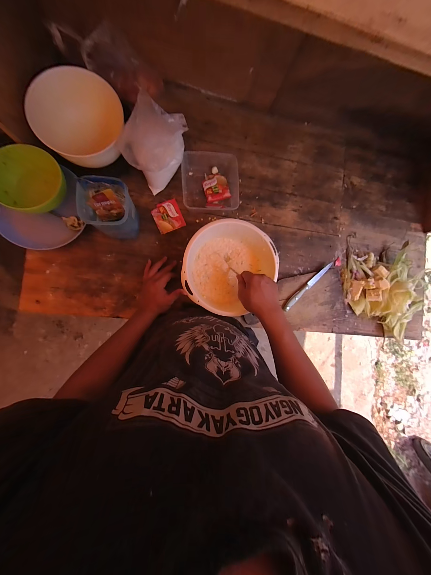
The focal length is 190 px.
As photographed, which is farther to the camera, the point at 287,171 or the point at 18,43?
the point at 287,171

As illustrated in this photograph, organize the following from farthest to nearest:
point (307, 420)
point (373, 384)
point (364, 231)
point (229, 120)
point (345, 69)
point (373, 384) > point (364, 231) > point (229, 120) > point (345, 69) > point (307, 420)

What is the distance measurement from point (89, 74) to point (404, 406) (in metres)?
2.637

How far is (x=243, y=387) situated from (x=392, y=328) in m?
0.681

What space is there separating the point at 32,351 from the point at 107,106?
4.436ft

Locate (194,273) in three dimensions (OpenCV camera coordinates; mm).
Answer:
(-59, -40, 526)

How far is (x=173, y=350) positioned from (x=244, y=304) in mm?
212

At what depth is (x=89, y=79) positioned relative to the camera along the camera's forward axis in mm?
412

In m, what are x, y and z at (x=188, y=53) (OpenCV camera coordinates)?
(-0.064, -0.565, 0.464)

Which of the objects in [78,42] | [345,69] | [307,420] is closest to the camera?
[307,420]

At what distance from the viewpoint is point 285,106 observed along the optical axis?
574 mm

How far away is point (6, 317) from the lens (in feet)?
3.844

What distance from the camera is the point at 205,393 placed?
22.4 cm

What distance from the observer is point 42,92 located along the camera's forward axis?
39.4cm

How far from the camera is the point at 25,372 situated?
1116 mm

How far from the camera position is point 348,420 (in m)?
0.313

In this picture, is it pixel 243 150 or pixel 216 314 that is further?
pixel 243 150

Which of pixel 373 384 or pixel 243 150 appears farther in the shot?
pixel 373 384

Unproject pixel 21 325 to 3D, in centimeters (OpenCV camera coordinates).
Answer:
(-116.6, 23.1, 115.2)

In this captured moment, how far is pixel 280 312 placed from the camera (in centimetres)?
42.7

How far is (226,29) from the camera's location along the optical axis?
42.9 cm

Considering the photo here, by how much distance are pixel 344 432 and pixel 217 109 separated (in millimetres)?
830

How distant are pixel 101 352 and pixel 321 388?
43.1 cm
